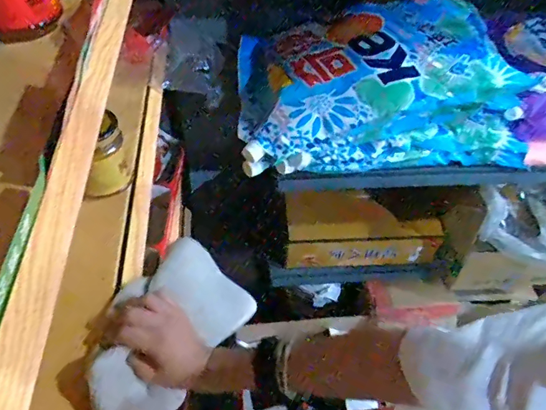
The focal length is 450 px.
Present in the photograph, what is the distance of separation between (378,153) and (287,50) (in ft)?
0.871

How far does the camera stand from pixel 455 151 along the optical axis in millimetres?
907

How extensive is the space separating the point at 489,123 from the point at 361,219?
35.7 cm

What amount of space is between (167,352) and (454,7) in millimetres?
827

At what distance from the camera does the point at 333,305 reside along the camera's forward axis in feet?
4.133

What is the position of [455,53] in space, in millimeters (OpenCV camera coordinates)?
(321, -266, 788)

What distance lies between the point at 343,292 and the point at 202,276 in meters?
0.630

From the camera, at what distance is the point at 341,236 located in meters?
1.129

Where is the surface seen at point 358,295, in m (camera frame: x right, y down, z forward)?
(0.241, 0.254, 1.268)

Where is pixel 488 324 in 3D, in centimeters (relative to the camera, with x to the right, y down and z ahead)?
(17.0, 9.4, 35.4)

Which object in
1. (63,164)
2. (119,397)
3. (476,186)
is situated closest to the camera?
(63,164)

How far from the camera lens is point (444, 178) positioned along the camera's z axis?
0.974 metres

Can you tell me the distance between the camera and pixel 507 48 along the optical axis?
2.992 ft

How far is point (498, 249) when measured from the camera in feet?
3.490

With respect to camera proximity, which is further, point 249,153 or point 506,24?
point 506,24

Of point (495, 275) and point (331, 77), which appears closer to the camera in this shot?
point (331, 77)

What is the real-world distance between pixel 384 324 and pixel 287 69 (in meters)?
0.813

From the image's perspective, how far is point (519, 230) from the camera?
104.0 cm

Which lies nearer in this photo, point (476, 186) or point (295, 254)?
point (476, 186)

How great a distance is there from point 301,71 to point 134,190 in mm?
398

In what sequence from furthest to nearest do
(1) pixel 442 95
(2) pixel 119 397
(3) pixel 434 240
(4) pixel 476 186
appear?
1. (3) pixel 434 240
2. (4) pixel 476 186
3. (1) pixel 442 95
4. (2) pixel 119 397

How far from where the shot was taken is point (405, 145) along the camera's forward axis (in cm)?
87.4

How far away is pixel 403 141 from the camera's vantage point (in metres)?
0.866
